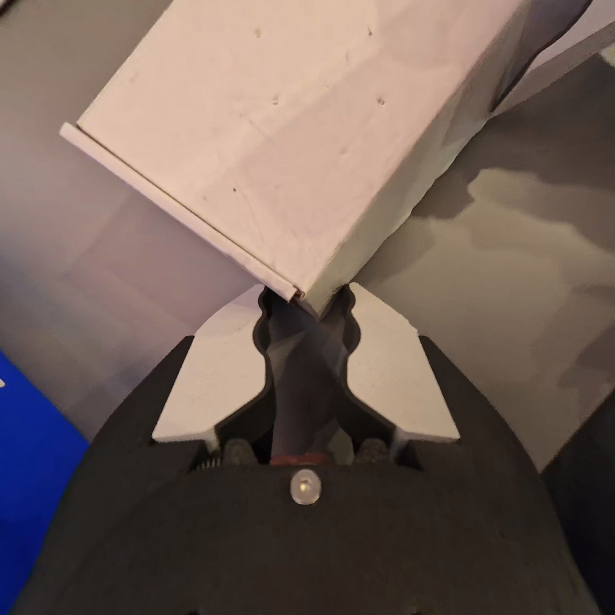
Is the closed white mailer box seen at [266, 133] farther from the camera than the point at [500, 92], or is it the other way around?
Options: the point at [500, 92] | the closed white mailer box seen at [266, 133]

the point at [500, 92]

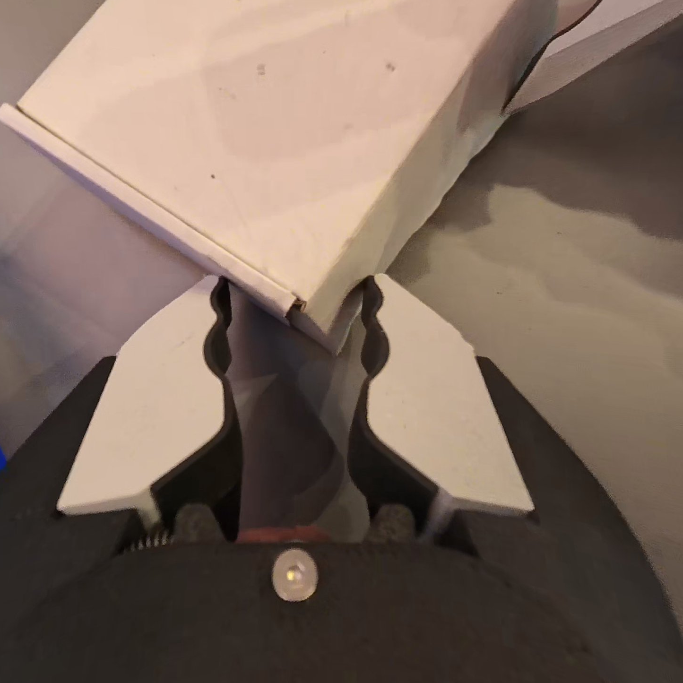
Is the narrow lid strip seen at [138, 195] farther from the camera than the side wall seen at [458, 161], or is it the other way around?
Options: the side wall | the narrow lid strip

the side wall

